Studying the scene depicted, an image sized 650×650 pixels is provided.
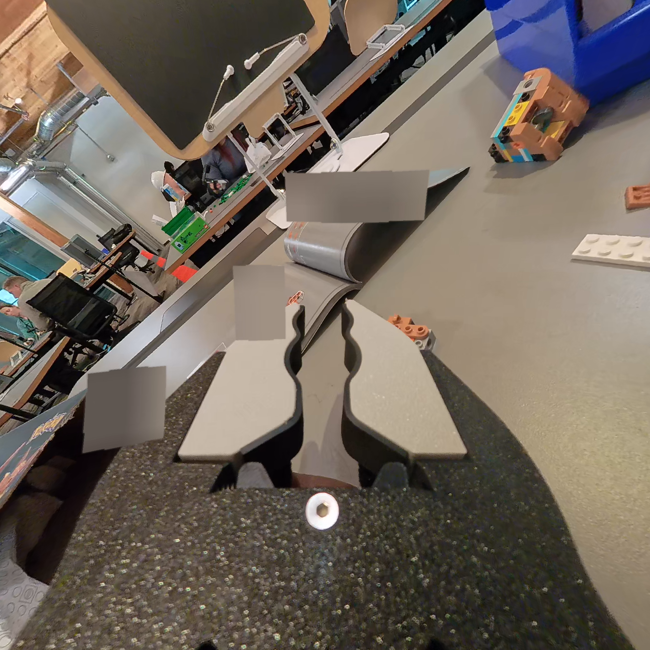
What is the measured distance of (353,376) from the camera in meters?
0.089

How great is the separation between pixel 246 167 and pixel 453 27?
4.930 feet

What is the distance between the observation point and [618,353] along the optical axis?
116 mm

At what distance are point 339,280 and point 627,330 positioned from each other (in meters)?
0.180

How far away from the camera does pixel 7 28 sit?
3.430m

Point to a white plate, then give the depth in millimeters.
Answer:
[612,251], 140 millimeters

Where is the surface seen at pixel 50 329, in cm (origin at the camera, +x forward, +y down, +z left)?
(303.7, 4.7, 305.5)

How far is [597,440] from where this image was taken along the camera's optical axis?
10.5cm

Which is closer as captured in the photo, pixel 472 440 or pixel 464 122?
pixel 472 440

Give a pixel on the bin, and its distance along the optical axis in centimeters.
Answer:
[562,45], 19.4 centimeters

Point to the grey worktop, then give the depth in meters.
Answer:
(492, 387), 0.136 meters

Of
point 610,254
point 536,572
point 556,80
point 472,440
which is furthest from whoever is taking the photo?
point 556,80

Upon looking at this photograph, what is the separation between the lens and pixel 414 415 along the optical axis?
0.236ft

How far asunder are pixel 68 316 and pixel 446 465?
4117 millimetres

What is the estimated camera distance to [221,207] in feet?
5.729

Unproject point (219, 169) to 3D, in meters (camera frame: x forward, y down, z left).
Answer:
(2.023, -1.156, 0.780)

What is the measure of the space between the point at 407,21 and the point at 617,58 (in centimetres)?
224.5

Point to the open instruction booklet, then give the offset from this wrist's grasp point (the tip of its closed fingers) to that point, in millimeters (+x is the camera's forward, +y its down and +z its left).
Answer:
[327,253], offset (99, -55, -3)

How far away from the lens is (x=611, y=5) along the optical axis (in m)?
0.187

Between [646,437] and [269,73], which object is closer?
[646,437]

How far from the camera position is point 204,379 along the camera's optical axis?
0.083 meters
